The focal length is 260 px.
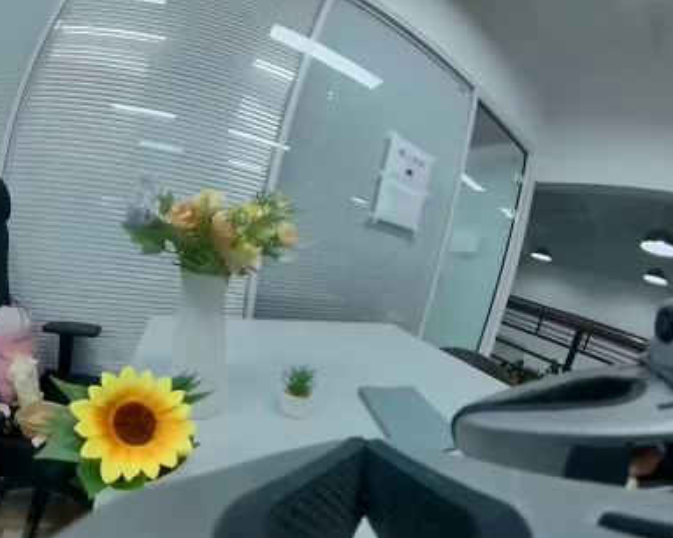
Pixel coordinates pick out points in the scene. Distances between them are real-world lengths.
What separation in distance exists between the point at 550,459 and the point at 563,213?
3.899m

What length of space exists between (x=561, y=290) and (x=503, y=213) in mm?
1469

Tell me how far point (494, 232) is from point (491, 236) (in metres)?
0.063

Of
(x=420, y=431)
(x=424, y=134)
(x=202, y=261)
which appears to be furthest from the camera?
(x=424, y=134)

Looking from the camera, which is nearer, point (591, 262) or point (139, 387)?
point (139, 387)

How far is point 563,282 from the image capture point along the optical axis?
2.523 meters

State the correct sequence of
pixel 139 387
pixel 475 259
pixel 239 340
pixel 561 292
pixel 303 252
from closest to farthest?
pixel 139 387
pixel 239 340
pixel 303 252
pixel 475 259
pixel 561 292

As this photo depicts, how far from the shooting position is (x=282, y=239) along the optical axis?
41.7 centimetres

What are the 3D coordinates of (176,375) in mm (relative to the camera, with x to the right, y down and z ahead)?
(-251, 156, 361)

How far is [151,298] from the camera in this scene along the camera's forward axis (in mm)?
946

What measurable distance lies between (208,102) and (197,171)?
0.274 metres

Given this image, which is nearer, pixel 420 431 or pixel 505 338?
pixel 420 431

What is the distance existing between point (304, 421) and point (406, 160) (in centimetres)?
139.1

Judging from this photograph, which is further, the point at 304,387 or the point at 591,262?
the point at 591,262

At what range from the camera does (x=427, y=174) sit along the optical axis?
4.907 ft

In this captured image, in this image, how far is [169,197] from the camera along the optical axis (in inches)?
12.31

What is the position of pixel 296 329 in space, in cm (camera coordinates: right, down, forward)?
(-14.2, 20.8, 90.0)

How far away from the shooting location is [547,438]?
2.53 inches

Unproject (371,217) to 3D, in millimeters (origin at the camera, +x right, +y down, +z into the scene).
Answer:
(178, -271, 1367)

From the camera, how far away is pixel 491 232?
2042 millimetres

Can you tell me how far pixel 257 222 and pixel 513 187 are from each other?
2.565 metres

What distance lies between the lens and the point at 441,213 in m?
1.604

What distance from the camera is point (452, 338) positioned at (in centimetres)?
202.2
